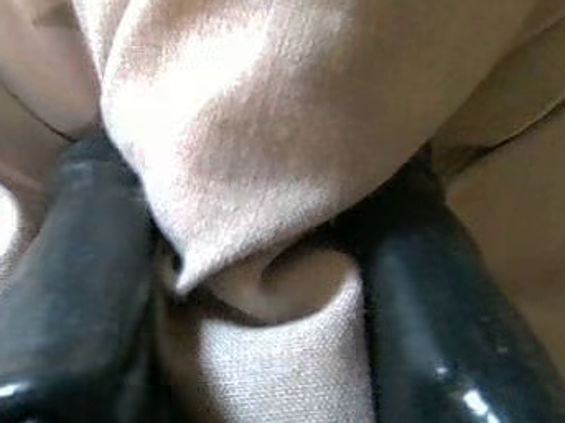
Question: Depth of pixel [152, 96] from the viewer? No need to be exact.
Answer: 6 cm.

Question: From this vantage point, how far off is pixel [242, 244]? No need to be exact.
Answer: 6 cm.

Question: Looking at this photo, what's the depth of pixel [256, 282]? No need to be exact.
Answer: 6 cm.

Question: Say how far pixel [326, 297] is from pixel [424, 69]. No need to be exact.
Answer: 2 cm.

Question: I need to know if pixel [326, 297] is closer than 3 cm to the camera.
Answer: No.

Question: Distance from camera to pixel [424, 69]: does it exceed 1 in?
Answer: Yes.

